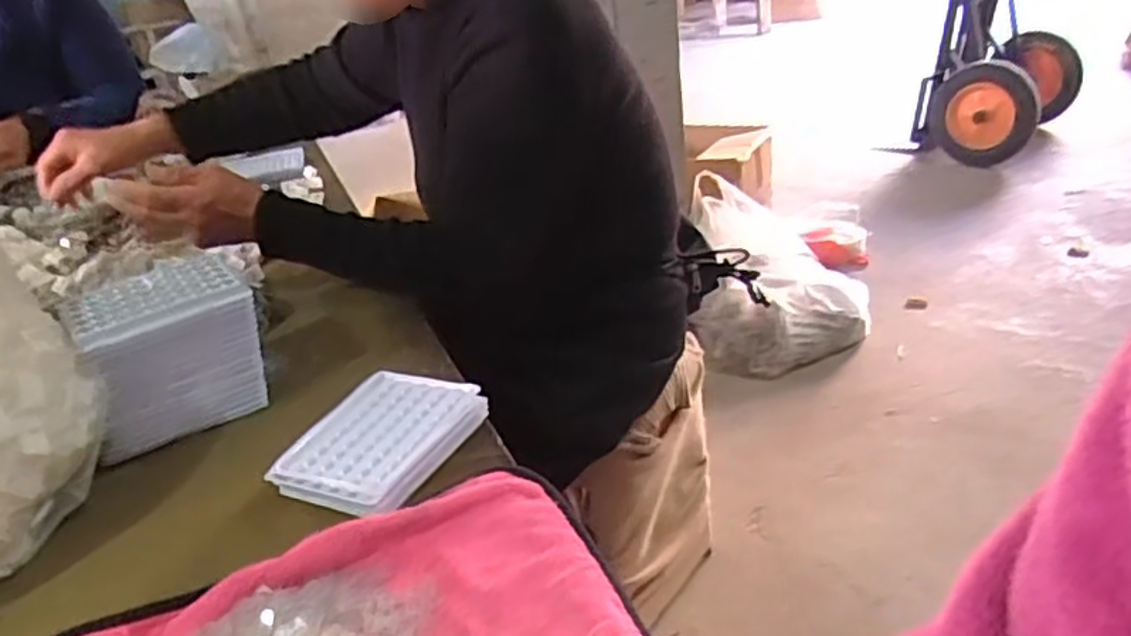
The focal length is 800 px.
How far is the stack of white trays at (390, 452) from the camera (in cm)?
57.5
